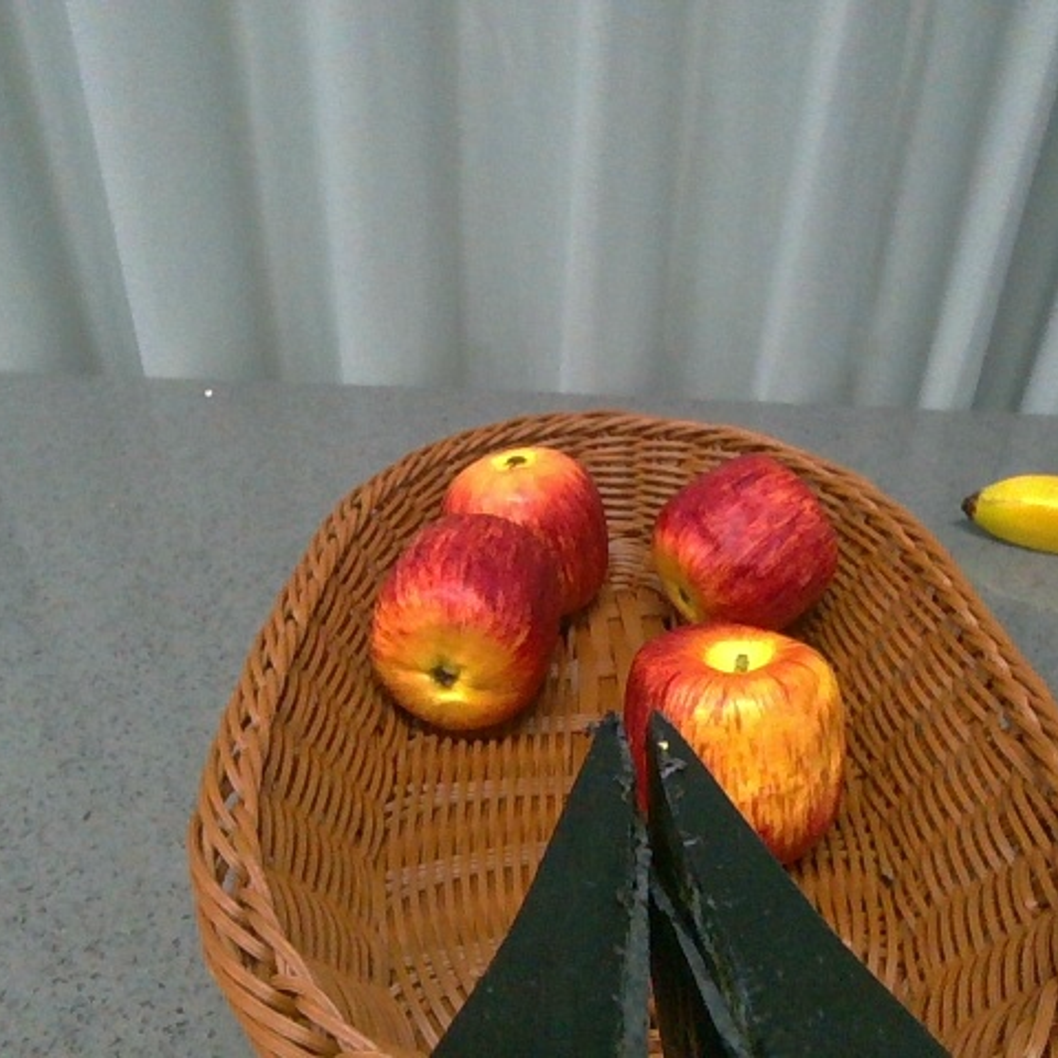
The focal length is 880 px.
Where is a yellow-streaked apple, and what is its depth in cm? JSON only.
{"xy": [466, 616], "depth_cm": 28.6}
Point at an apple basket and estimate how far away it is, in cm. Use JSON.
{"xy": [369, 847], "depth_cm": 26.8}
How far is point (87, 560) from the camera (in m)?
0.436
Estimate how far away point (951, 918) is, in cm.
23.6
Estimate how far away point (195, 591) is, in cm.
41.5
